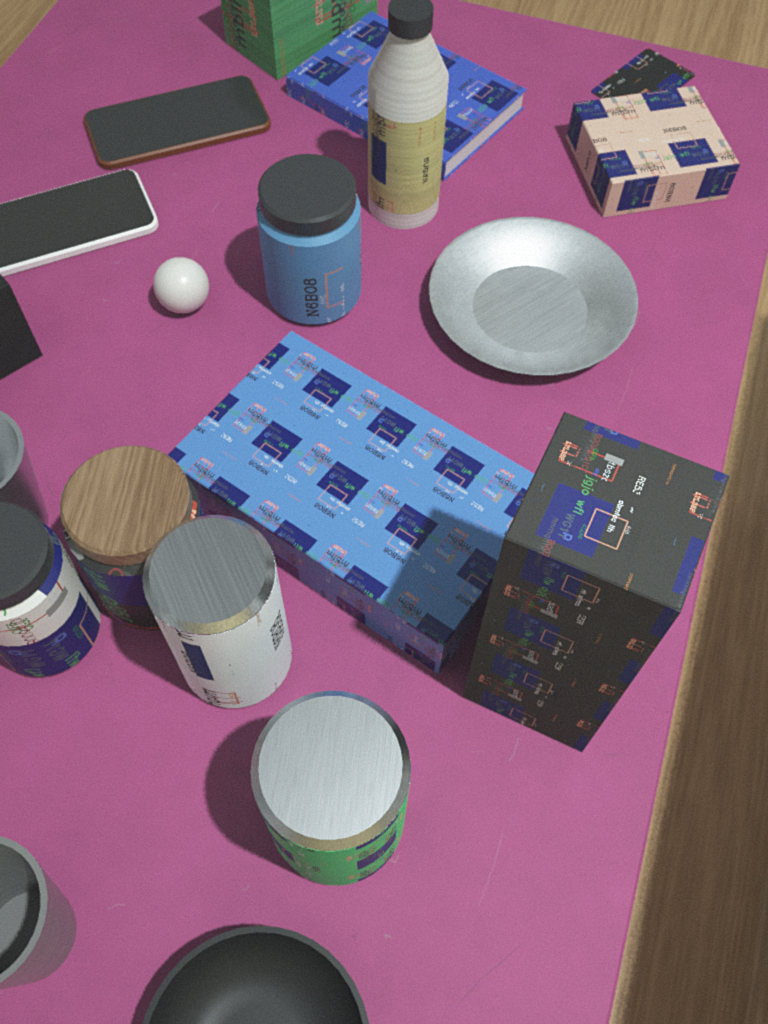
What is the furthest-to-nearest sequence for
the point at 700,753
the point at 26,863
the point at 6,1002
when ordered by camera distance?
the point at 700,753 → the point at 6,1002 → the point at 26,863

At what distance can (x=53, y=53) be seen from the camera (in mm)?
860

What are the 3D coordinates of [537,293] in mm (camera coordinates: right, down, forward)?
(116, -165, 721)

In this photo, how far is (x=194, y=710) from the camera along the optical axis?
0.563m

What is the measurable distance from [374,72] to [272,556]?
375 millimetres

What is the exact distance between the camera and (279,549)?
0.585m

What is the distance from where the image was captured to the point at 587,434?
0.418 m

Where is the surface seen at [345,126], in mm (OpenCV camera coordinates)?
(-33, -328, 815)

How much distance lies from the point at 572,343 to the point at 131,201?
0.364 m

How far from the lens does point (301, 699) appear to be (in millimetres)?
456

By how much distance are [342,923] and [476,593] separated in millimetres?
192

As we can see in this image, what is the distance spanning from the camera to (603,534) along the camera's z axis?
15.48 inches

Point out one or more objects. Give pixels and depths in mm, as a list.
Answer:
- can (332, 785): 434 mm
- card (644, 76): 853 mm

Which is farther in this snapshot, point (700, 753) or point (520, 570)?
point (700, 753)

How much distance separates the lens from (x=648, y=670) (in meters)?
0.579

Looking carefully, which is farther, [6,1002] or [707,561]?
[707,561]

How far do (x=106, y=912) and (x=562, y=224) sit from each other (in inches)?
22.23

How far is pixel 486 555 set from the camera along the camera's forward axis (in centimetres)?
56.3
